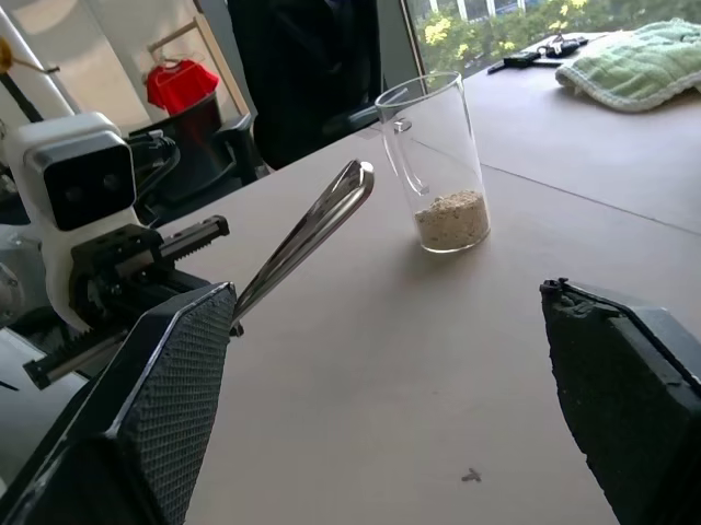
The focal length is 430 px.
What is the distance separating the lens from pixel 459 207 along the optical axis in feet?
1.05

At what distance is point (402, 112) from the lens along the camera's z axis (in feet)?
0.98

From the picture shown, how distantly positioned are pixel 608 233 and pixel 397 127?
16.6cm

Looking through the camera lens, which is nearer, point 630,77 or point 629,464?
point 629,464

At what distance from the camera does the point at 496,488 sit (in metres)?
0.20

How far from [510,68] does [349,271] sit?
0.56 metres

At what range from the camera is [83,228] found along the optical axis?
0.21m

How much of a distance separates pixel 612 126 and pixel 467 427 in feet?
1.20

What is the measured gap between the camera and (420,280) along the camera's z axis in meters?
0.34

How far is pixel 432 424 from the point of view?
0.23 metres

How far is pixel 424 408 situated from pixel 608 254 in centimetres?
16.2

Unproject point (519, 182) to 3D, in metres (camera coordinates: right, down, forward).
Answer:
(0.161, -0.077, 0.402)

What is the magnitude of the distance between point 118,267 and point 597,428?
0.20 metres

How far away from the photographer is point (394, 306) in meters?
0.33

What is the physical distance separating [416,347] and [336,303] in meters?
0.09

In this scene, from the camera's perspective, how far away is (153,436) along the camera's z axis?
0.202 feet

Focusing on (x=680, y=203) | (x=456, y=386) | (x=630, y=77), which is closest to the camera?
(x=456, y=386)

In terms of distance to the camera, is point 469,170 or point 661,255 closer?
point 661,255

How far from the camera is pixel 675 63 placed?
421mm

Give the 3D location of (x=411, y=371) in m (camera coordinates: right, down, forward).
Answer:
(0.040, 0.066, 0.268)

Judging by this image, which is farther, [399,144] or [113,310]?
[399,144]

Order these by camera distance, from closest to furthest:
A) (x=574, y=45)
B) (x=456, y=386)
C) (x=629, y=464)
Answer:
(x=629, y=464), (x=456, y=386), (x=574, y=45)

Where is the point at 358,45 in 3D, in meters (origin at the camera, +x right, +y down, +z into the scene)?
(0.025, -0.489, 0.957)
